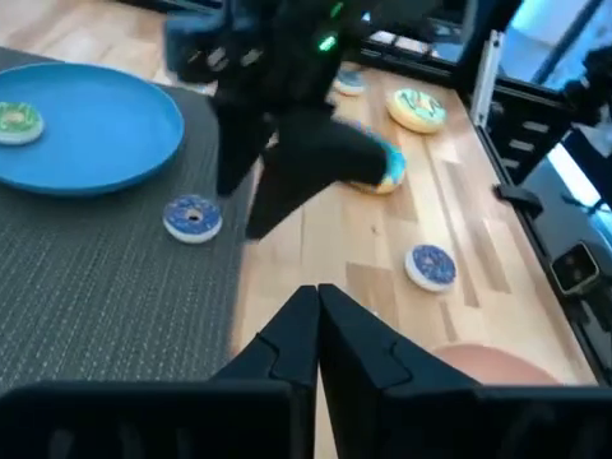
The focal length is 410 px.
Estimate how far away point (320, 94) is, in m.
0.264
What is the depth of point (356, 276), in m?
0.385
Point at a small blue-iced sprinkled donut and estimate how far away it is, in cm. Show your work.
Pixel: (193, 217)
Edge pixels: (163, 219), (221, 219)
Size in the image = 221 - 163 = 58 px
Actual size: about 5.0 cm
Distance = focal length * actual size / size in the image = 410 * 5.0 / 58 = 35.3 cm
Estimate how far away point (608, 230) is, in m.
2.153
